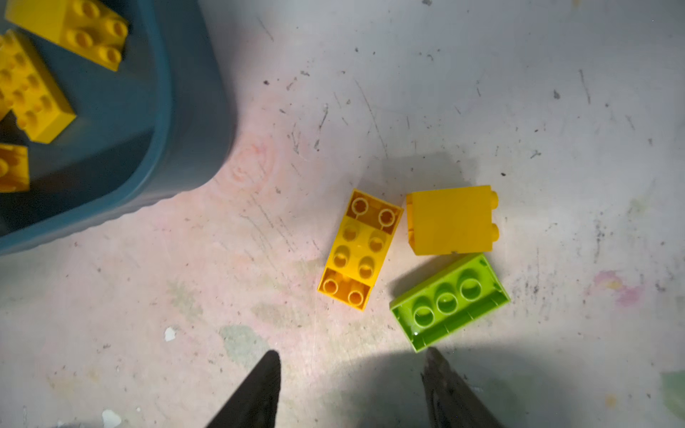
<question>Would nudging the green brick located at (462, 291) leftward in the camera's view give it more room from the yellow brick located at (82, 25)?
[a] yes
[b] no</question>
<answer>b</answer>
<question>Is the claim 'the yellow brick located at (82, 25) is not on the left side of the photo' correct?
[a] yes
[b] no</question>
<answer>b</answer>
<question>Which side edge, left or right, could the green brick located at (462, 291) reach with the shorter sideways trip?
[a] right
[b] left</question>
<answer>a</answer>
